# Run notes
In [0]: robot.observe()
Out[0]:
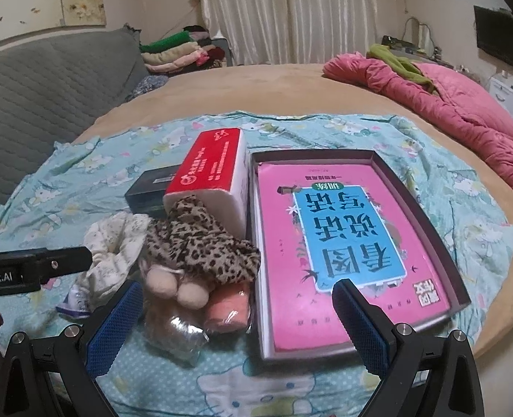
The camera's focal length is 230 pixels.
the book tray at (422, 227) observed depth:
244mm
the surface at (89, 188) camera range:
392mm
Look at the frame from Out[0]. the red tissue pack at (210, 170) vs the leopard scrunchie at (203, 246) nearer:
the leopard scrunchie
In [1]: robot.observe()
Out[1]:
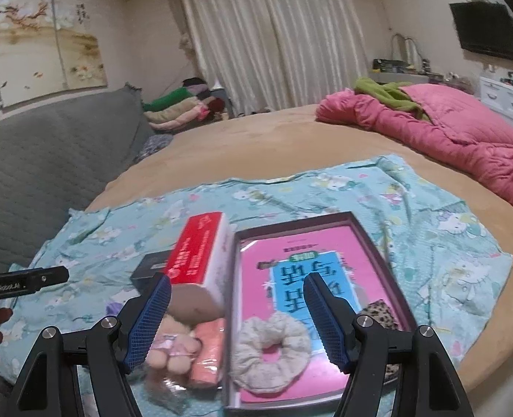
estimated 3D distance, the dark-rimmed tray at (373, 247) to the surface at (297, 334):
180mm
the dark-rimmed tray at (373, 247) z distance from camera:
319mm
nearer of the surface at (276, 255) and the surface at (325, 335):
the surface at (325, 335)
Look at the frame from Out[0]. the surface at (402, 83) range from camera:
670mm
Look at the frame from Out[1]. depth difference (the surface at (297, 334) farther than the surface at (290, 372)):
40mm
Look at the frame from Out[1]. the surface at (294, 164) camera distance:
714mm
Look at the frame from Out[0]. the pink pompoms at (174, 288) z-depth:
148mm
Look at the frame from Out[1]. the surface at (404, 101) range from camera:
787mm
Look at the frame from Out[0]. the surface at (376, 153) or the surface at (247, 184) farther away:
the surface at (376, 153)
